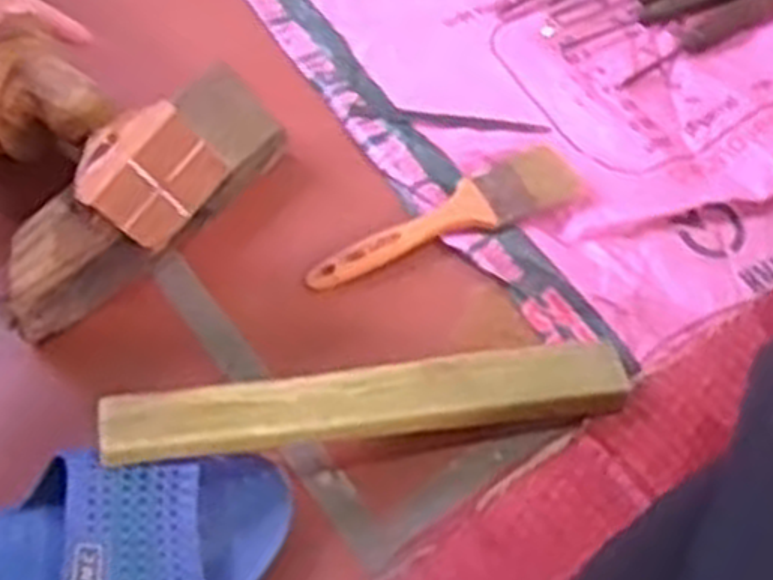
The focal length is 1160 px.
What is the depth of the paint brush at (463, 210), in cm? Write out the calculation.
Edge pixels: (304, 279), (581, 182)
Actual size across the view ≈ 18.7 cm
Size in the image = √((581 − 304)² + (279 − 182)²) = 293 px
Distance = focal length × actual size / size in the image = 1160 × 18.7 / 293 = 74.0 cm
